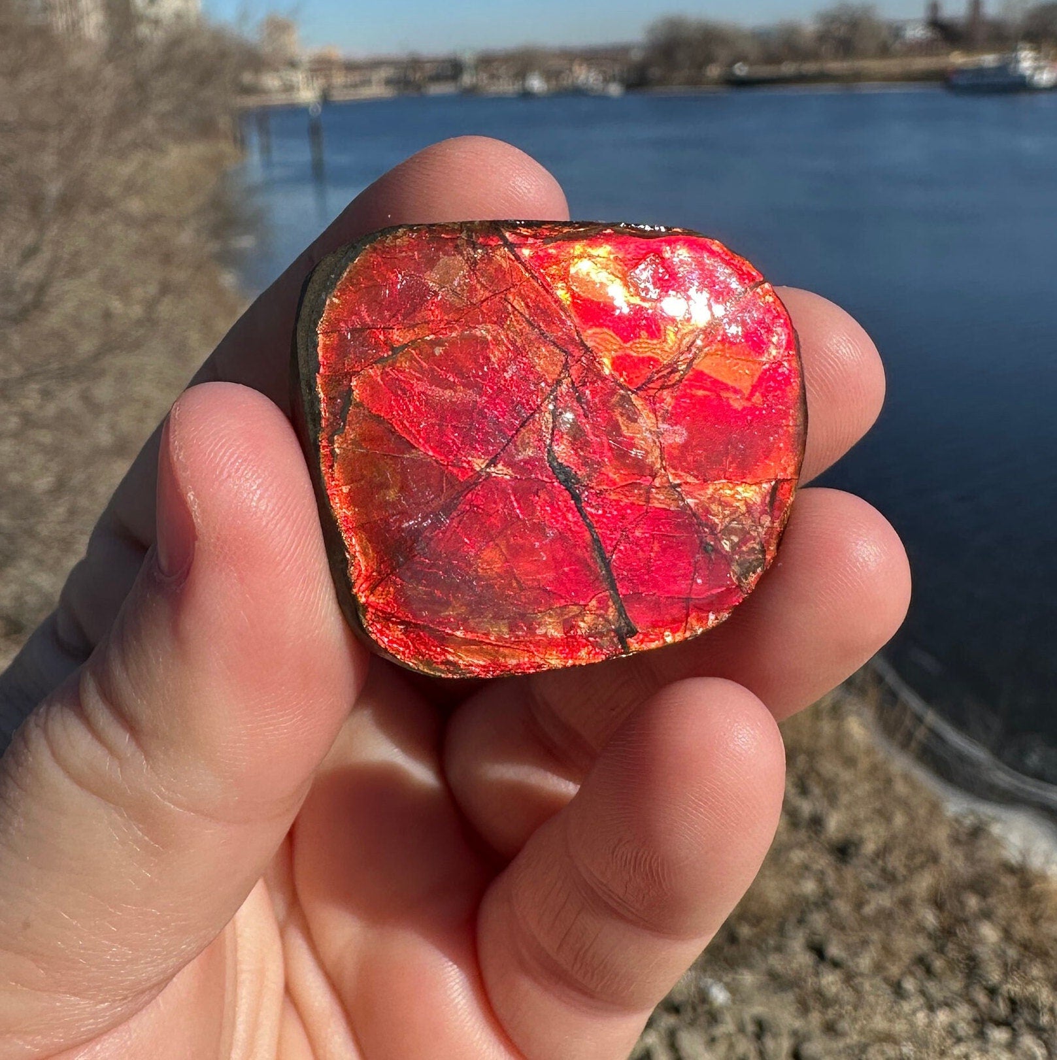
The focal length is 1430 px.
Q: How far off is point column 435, row 716 from the ammolite specimen seen at column 547, row 438?
1. 1.8 inches
2. 0.9 inches
3. 3.3 inches
A: 1
Q: How much distance separates the camera from the ammolite specimen?
1. 2.8 inches
2. 5.1 inches
A: 2
Q: Tell me how far into the scene point column 435, row 716 sits, measured from the camera.
1. 6.4 inches
2. 3.5 inches
A: 1
Q: How much distance separates the camera from point column 599, row 808?
1. 8.5 inches
2. 5.1 inches
3. 14.1 inches
A: 2
Q: What distance is point column 208, row 630 from the camera at?
1. 4.5 inches
2. 41.4 inches
3. 9.4 inches
4. 19.7 inches
A: 1
